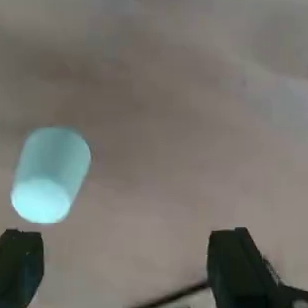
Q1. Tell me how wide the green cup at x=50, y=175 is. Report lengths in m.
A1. 0.067 m.

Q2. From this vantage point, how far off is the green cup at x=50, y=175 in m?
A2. 0.367 m.

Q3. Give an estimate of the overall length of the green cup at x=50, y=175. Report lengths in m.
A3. 0.106 m.

